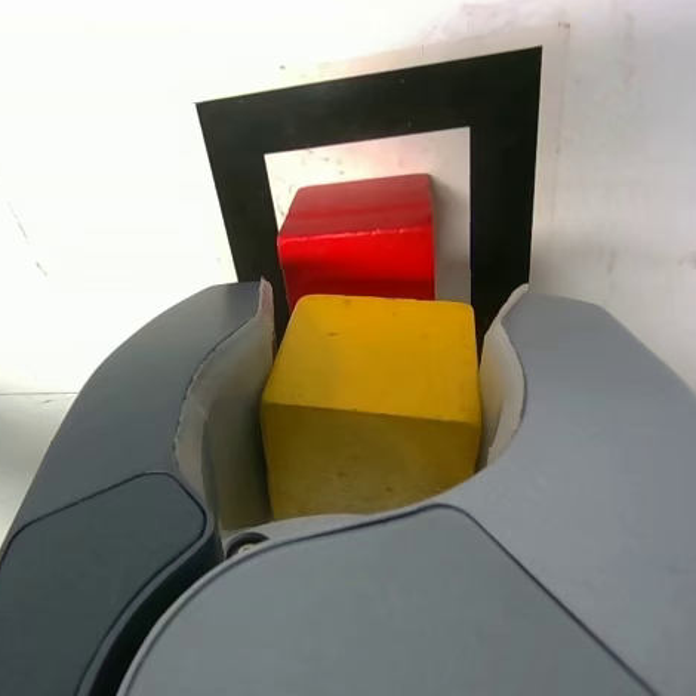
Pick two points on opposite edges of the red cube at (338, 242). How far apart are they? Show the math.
Actual size: about 4.0 cm
Edges: (278, 247), (433, 235)
Size in pixels = sqrt((433 - 278)^2 + (247 - 235)^2) = 155 px
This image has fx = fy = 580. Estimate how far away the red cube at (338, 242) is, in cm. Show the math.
Depth = focal length * actual size / size in pixels = 580 * 4.0 / 155 = 15.0 cm
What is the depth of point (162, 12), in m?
0.163
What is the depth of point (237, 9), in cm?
15.9
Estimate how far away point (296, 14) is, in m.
0.157
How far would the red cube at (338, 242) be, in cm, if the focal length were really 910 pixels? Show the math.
Depth = focal length * actual size / size in pixels = 910 * 4.0 / 155 = 23.5 cm
